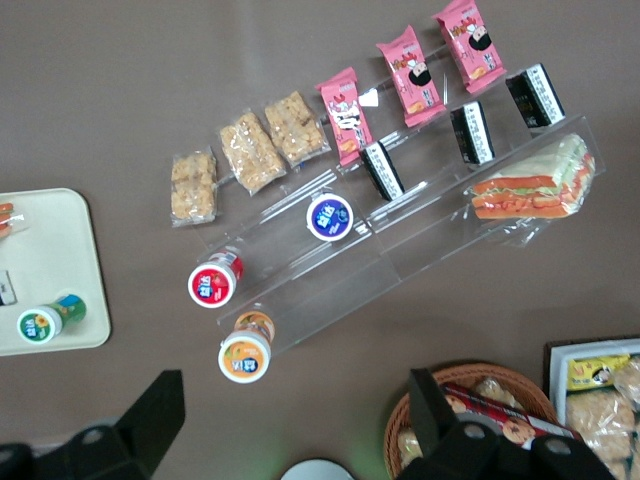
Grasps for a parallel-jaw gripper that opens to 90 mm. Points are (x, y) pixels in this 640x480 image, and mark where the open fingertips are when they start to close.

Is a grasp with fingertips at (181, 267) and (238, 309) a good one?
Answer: Yes

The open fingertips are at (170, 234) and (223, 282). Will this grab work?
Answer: No

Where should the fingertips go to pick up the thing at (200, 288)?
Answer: [[194, 259], [239, 299]]

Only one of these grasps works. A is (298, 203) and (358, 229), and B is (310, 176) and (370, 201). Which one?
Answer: A

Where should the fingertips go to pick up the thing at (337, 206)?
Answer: [[300, 224], [357, 205]]

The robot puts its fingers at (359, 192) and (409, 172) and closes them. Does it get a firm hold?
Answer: Yes

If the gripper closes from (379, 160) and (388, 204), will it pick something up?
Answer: No

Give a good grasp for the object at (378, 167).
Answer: [[362, 181], [397, 163]]

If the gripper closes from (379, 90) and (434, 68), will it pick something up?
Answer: Yes

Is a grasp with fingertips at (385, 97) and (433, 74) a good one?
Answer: Yes

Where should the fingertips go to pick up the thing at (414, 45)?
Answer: [[379, 84], [438, 84]]

